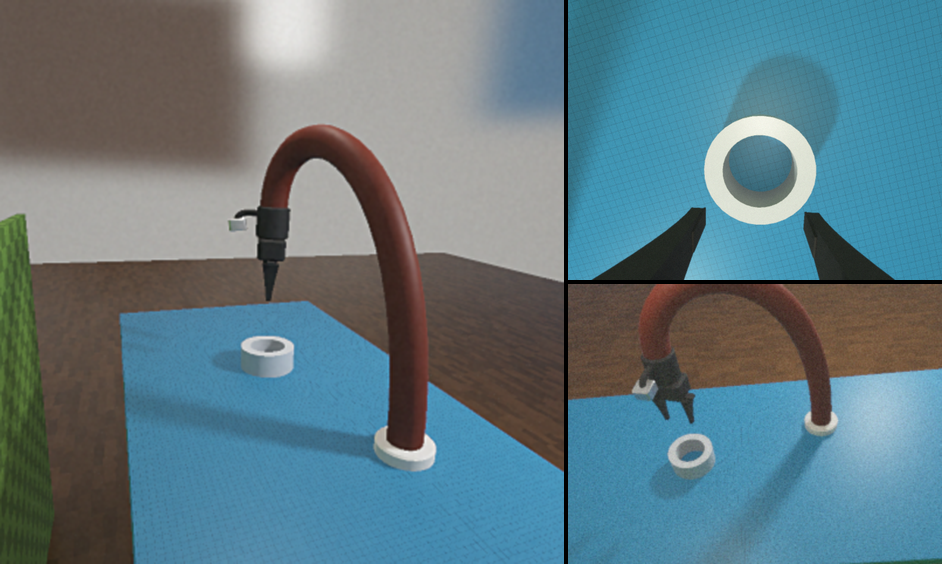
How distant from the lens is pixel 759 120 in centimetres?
24.4

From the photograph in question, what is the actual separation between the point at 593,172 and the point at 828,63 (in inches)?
12.32

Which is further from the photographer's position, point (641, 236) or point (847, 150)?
point (641, 236)

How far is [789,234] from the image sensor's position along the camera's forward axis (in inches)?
12.23

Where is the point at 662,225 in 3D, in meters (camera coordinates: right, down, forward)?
(-0.117, 0.109, 0.315)

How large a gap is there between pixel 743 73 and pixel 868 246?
0.263 meters

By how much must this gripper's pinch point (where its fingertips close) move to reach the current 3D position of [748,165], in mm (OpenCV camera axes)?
(-8, -13, 158)

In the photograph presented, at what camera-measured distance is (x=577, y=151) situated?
0.305 m

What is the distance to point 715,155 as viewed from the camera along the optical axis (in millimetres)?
250

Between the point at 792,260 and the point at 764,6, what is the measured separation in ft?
1.008

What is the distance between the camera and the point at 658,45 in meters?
0.284

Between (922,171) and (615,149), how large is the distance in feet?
1.217

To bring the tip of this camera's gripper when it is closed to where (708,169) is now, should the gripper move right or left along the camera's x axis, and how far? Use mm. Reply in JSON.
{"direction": "left", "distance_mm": 48}

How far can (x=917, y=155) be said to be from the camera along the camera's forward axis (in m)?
0.292

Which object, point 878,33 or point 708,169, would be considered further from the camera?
point 878,33

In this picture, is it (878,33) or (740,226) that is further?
(740,226)

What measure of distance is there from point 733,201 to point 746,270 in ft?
0.400

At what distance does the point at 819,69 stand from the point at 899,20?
10.0cm

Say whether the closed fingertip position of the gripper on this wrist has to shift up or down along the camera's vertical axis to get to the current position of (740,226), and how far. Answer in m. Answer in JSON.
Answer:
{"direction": "down", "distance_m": 0.064}

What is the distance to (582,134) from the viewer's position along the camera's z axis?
0.988 ft

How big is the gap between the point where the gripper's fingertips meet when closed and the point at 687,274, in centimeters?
24.0

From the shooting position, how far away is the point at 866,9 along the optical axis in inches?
10.68

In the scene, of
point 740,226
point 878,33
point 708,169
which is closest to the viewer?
point 708,169

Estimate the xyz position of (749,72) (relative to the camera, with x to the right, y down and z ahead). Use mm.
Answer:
(-6, -78, 285)

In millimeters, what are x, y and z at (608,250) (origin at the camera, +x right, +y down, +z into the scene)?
(-191, 144, 322)

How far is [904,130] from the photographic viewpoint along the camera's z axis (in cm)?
28.8

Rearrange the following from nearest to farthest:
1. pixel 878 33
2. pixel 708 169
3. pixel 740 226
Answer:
pixel 708 169 < pixel 878 33 < pixel 740 226
